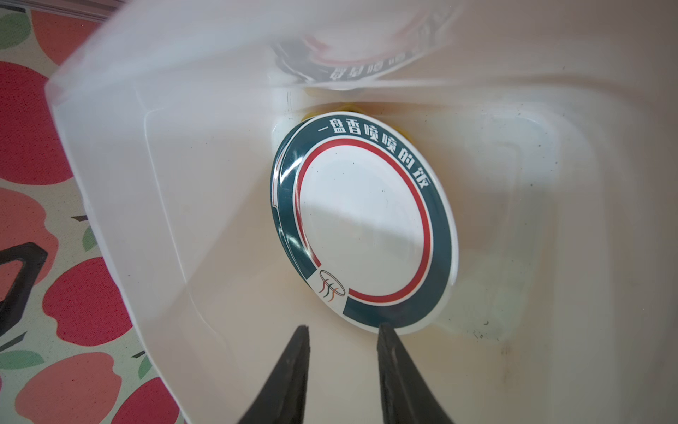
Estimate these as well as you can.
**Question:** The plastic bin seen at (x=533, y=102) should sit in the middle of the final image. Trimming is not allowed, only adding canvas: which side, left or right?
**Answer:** Right

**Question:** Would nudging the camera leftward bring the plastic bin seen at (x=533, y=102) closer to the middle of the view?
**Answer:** No

